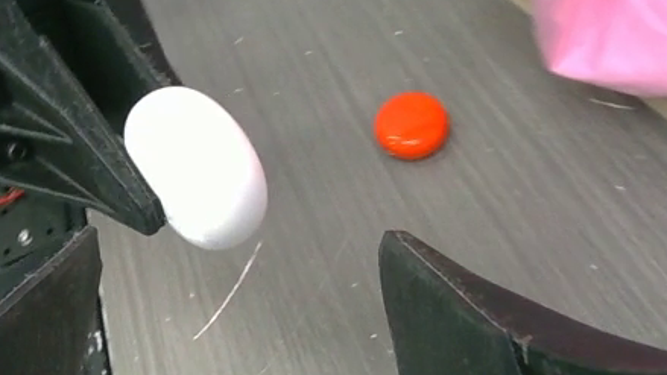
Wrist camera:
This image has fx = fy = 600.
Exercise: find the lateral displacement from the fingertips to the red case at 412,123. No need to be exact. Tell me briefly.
Should be 11 centimeters right.

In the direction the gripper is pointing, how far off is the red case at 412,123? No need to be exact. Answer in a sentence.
That'd be 20 centimeters.

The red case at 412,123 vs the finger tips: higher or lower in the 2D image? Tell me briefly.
The red case at 412,123 is higher in the 2D image.

